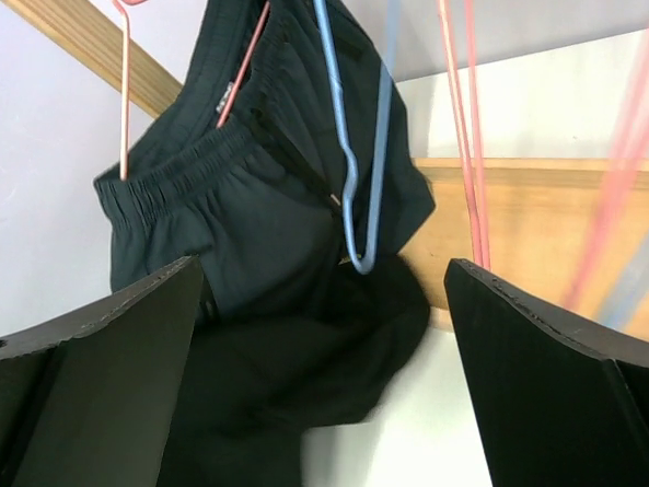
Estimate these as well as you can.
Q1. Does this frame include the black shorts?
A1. yep

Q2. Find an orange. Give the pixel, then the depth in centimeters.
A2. No orange in view, so I can't say.

